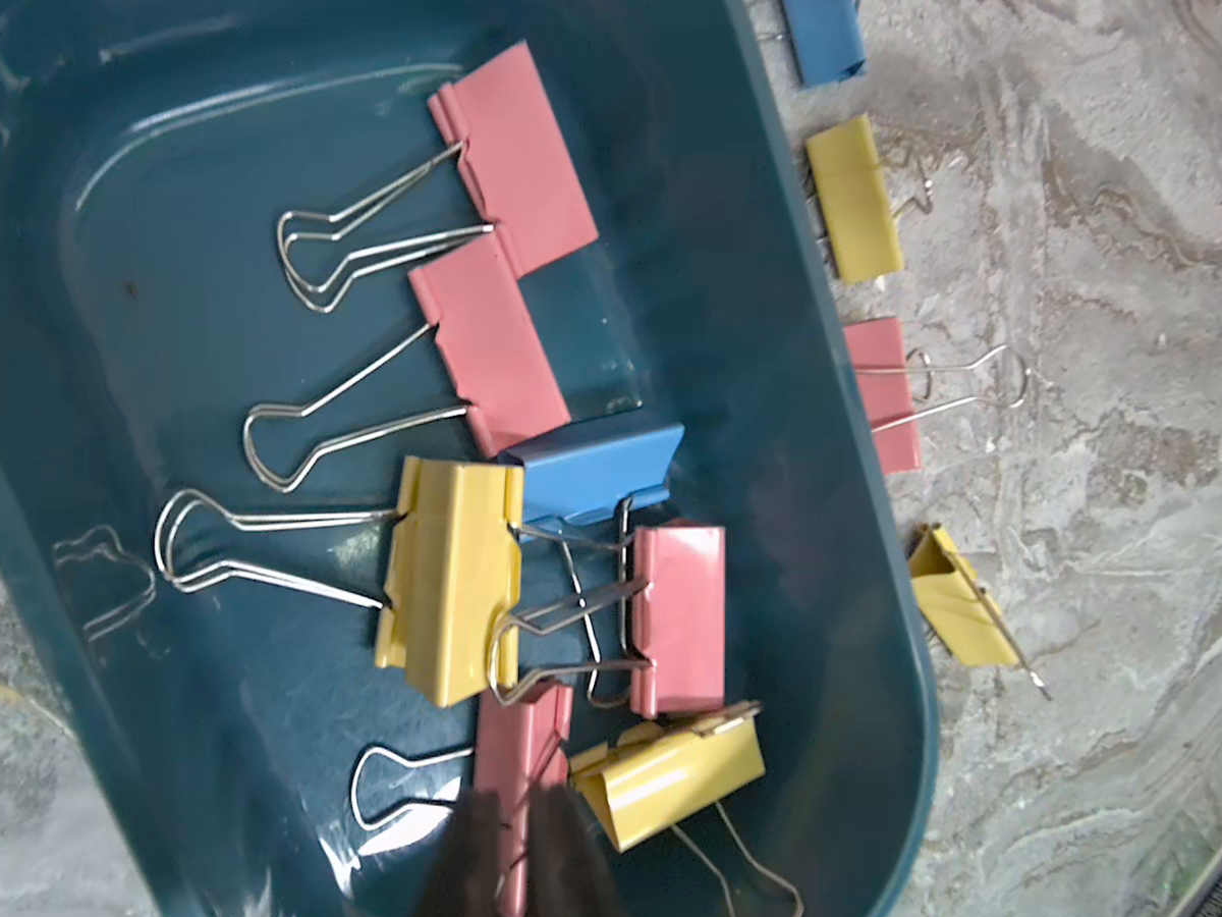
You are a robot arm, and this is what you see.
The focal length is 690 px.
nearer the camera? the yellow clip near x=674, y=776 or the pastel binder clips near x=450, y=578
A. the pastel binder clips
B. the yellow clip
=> A
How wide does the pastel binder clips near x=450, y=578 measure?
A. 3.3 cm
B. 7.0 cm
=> A
